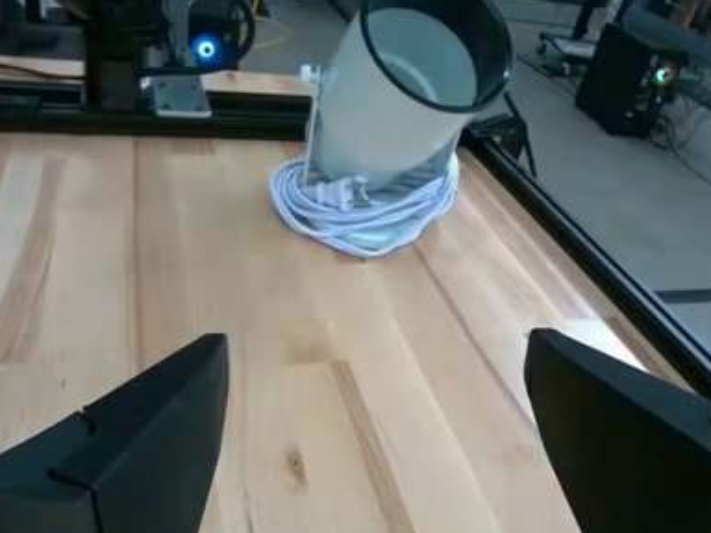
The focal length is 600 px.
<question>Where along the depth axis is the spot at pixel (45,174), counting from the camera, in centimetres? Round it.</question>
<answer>47 centimetres.</answer>
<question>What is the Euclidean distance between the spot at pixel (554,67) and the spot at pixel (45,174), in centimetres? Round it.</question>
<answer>403 centimetres.</answer>
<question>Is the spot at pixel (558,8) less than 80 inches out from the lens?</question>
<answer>No.</answer>
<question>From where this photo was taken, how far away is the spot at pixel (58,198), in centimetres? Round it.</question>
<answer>45 centimetres.</answer>
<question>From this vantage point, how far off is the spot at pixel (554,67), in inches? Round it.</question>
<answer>157 inches.</answer>
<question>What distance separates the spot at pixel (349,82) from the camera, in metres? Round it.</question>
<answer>0.40 metres.</answer>
